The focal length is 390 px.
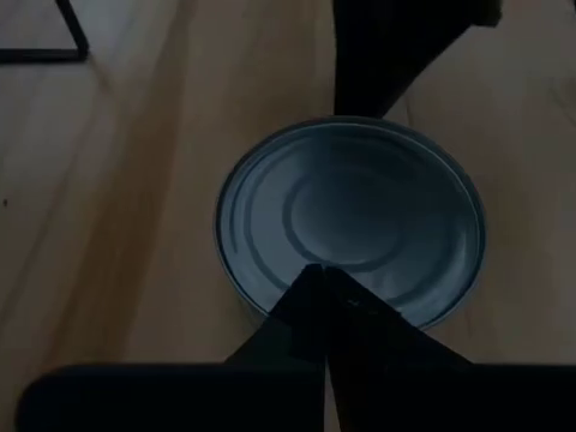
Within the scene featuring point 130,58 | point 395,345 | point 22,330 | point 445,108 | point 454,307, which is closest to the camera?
point 395,345

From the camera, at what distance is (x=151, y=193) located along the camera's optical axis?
16.7cm

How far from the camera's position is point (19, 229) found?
0.527ft

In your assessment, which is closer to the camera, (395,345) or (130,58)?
(395,345)

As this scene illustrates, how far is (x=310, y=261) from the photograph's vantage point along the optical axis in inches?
4.95

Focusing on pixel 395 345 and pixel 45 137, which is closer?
pixel 395 345

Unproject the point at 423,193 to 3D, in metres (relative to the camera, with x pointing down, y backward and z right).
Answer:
(-0.008, -0.132, 0.046)

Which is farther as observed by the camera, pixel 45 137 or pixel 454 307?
pixel 45 137

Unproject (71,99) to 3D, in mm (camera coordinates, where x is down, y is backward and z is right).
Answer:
(-61, -203, -113)

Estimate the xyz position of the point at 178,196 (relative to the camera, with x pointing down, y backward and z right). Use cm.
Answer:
(-0.8, -16.5, -4.6)

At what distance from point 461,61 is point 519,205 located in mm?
92

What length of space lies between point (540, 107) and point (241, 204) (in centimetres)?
15.3

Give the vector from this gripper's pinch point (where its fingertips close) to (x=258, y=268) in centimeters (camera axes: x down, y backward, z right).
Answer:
(-0.3, -1.6, -2.1)

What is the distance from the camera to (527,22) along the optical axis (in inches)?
8.62

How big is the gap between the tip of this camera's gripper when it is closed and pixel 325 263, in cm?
1.6

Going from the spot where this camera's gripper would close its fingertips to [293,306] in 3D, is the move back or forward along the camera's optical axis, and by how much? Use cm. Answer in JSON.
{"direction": "back", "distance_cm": 3.0}

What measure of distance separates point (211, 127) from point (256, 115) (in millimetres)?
22

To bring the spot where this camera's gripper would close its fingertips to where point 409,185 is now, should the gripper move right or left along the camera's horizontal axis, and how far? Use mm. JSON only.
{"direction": "right", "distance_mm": 30}

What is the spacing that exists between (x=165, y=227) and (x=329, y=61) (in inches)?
4.88

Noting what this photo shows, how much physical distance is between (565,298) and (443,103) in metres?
0.102

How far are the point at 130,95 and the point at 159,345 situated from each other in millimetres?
133

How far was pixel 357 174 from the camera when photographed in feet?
0.451

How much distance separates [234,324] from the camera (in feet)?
0.441

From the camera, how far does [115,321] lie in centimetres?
13.7

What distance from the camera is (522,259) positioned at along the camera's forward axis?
0.141m

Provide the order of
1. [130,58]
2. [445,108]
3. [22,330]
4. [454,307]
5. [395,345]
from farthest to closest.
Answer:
[130,58] → [445,108] → [22,330] → [454,307] → [395,345]

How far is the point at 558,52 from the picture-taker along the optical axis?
204mm
